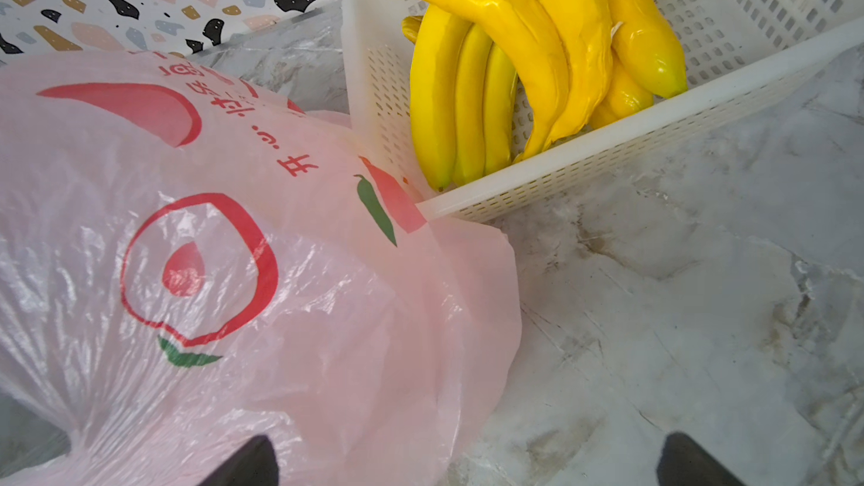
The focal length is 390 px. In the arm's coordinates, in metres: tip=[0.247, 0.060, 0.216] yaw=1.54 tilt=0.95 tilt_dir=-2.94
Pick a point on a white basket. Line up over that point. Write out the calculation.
White basket: at (798, 4)
Spot straight below the gripper: (565, 444)
Error right in the picture ≈ 0.187 m
Error up in the picture ≈ 0.251 m
Picture right, in the arm's axes = (cos(yaw), sin(yaw)) = (cos(1.54), sin(1.54)) = (0.031, 1.000)
Picture up, in the arm's axes = (-sin(yaw), cos(yaw)) = (-1.000, 0.031)
Move = error right * picture right + error up * picture up = 0.187 * (0.031, 1.000) + 0.251 * (-1.000, 0.031) = (-0.245, 0.195) m
Target = tip + move = (0.247, 0.060) + (-0.245, 0.195) = (0.002, 0.255) m
Length of the move = sqrt((-0.245)^2 + 0.195^2) = 0.313 m
Lined up to begin with (within 0.02 m)? 0.313 >= 0.02, so no
